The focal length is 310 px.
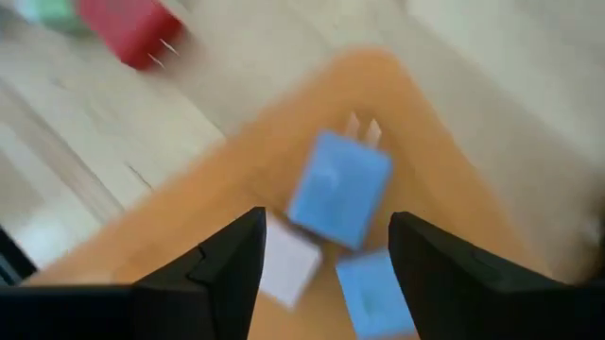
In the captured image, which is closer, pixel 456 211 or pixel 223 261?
pixel 223 261

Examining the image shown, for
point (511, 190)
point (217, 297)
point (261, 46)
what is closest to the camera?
point (217, 297)

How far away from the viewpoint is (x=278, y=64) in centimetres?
20.8

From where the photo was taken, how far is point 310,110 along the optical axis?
0.204m

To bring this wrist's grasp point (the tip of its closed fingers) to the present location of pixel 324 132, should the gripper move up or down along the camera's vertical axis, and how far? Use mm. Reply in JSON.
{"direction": "up", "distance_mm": 38}

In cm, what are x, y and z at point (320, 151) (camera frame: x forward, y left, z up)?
(17.4, -1.1, 0.9)

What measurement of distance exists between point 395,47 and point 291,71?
6.8cm

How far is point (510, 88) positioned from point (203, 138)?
200mm

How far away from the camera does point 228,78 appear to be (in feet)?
0.703

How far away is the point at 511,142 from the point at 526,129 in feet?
0.035

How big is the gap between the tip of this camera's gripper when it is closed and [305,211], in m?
0.066

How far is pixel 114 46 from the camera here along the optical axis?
0.198 meters

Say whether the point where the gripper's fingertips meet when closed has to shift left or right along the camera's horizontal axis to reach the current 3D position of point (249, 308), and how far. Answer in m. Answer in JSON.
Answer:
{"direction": "left", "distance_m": 0.025}

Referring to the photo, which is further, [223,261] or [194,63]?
[194,63]

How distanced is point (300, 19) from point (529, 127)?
15.8 cm

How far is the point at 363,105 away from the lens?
0.650ft

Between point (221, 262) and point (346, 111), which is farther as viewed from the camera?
point (346, 111)

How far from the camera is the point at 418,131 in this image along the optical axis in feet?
0.631

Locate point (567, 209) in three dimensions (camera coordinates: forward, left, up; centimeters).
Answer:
(17.8, -15.6, -2.4)

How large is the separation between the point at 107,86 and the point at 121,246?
0.122 meters

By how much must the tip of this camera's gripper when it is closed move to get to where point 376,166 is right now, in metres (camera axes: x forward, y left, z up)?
(0.059, -0.031, 0.019)

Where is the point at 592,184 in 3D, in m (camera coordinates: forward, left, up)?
(0.176, -0.168, -0.010)

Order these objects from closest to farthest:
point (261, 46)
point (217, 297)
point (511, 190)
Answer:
1. point (217, 297)
2. point (511, 190)
3. point (261, 46)

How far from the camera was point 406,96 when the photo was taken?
0.194 metres

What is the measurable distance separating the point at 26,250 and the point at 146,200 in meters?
0.117

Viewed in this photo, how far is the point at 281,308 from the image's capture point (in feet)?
0.682

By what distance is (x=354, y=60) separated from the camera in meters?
0.199
